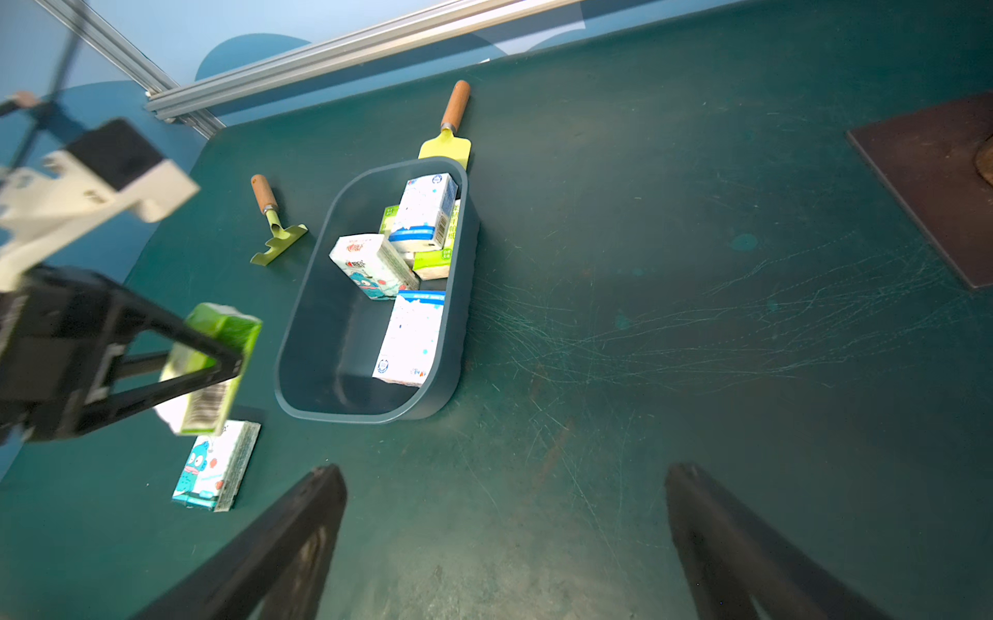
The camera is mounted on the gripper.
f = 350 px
> Panning a tight window horizontally from the green tissue packet @ 220,327 toward the yellow-green toy spade @ 446,144: is that a pan to the right or left?
Right.
> Which of the yellow-green toy spade @ 446,144 or the green tissue packet @ 220,327 would come nearer the other if slid rightward in the camera's view?
The green tissue packet.
> Does the yellow-green toy spade @ 446,144 fall short of being as close to the camera as the green tissue packet @ 220,327?
Yes.
